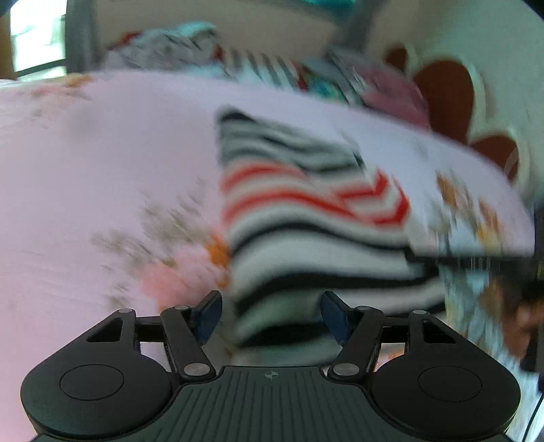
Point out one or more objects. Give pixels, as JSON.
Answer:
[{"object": "striped cloth", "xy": [306, 211]}]

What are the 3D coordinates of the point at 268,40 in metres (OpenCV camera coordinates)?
(-0.024, -1.314, 1.346)

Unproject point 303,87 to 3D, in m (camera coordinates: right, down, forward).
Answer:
(0.168, -0.793, 1.190)

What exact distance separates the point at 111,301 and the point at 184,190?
134 millimetres

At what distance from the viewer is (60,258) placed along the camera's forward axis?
167 mm

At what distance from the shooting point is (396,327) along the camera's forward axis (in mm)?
85

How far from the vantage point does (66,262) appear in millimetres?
169

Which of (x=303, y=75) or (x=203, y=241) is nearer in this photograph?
(x=203, y=241)

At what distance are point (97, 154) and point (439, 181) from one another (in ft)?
1.96

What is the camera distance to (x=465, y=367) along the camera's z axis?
0.05 metres

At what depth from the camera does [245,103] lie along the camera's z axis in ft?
1.25

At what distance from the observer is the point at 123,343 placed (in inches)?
2.65

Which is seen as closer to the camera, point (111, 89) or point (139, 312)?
point (139, 312)

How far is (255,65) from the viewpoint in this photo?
4.072 ft

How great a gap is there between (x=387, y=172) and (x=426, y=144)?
0.861 ft

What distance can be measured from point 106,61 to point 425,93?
5.673 feet

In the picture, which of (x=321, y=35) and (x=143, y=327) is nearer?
(x=143, y=327)

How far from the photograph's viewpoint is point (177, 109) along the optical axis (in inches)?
12.81
